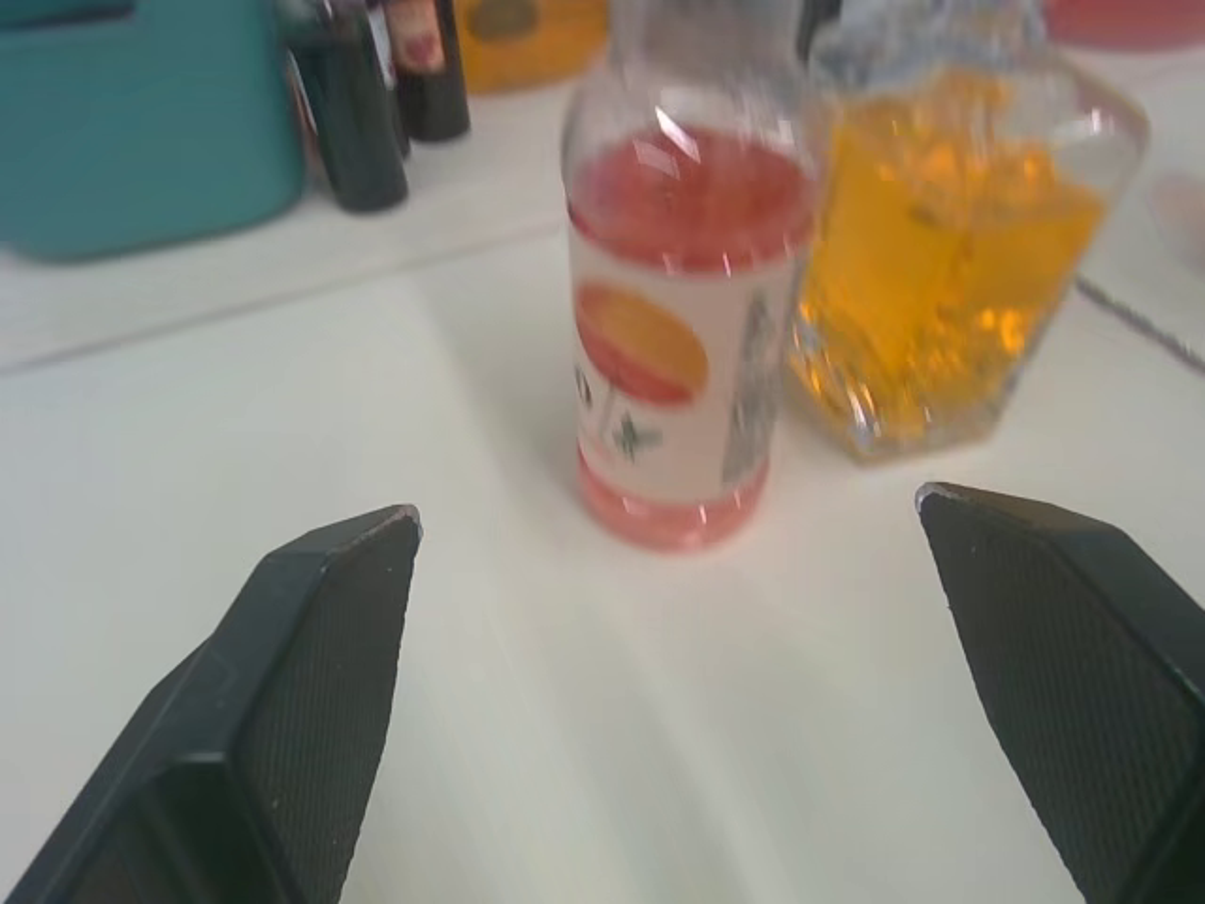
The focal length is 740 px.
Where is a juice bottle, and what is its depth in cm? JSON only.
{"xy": [688, 132], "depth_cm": 15.0}
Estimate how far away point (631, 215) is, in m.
0.157
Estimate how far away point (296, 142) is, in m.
0.356
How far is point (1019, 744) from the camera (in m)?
0.079
